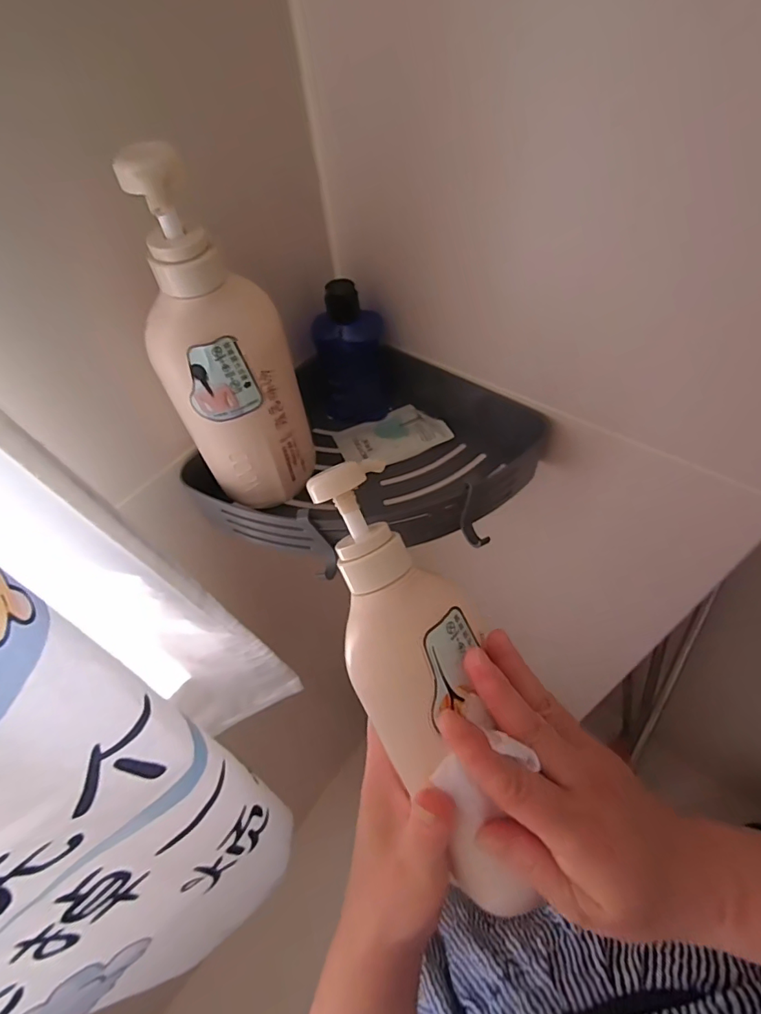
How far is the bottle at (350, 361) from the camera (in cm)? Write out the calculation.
Edges: (337, 279), (366, 423)
True size: about 13.3 cm
Size in pixels = sqrt((366 - 337)^2 + (423 - 279)^2) = 147 px
Focal length: about 490 px
Distance = focal length * true size / size in pixels = 490 * 13.3 / 147 = 44.3 cm
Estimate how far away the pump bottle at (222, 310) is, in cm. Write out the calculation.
Edges: (119, 151), (291, 499)
True size: about 25.1 cm
Size in pixels = sqrt((291 - 119)^2 + (499 - 151)^2) = 388 px
Distance = focal length * true size / size in pixels = 490 * 25.1 / 388 = 31.7 cm
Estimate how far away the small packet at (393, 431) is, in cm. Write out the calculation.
Edges: (343, 459), (443, 421)
True size: about 10.1 cm
Size in pixels = sqrt((443 - 343)^2 + (459 - 421)^2) = 107 px
Distance = focal length * true size / size in pixels = 490 * 10.1 / 107 = 46.3 cm
